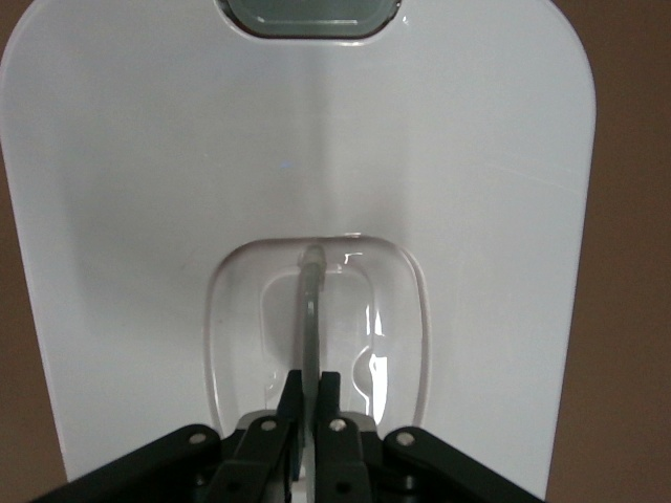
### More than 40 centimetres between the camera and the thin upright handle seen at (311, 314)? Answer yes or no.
no

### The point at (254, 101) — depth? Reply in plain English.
It's about 17.9 centimetres away.

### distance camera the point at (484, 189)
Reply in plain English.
The camera is 19.2 centimetres from the point at (484, 189).

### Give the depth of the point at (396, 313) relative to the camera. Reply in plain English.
Looks like 19.9 centimetres.

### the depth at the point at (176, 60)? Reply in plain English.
Roughly 17.4 centimetres from the viewpoint.

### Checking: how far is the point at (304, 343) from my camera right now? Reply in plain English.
16.5 centimetres, roughly.

